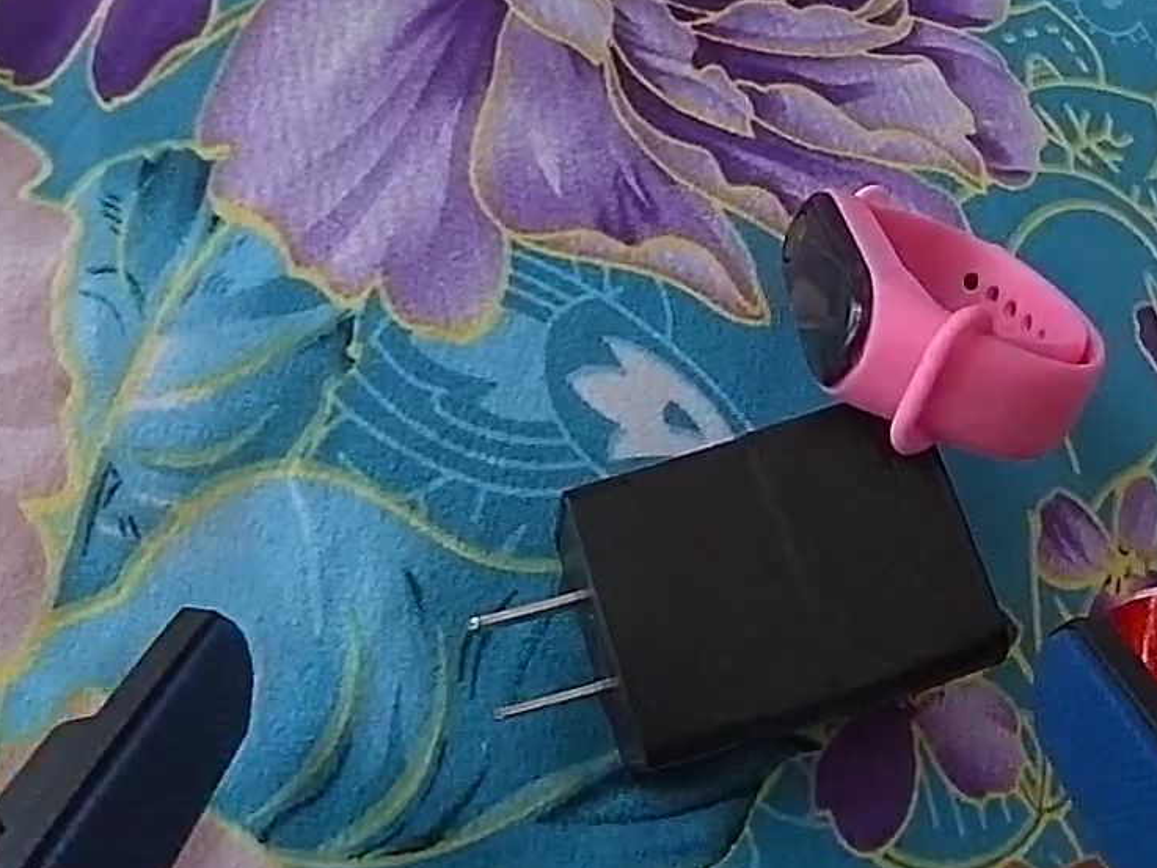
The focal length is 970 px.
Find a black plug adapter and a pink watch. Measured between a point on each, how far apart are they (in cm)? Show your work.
Black plug adapter: at (779, 579), depth ≈ 11.8 cm
Pink watch: at (919, 317), depth ≈ 11.7 cm
Difference across the image ≈ 3.7 cm
Depth difference = 11.8 − 11.7 = 0.1 cm
Straight-line distance = √(difference across the image² + depth difference²) = √(3.7² + 0.1²) = 3.7 cm
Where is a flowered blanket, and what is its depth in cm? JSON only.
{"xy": [222, 91], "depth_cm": 16.2}
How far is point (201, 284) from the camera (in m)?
0.15
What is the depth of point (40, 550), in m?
0.12
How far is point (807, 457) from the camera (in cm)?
12.5
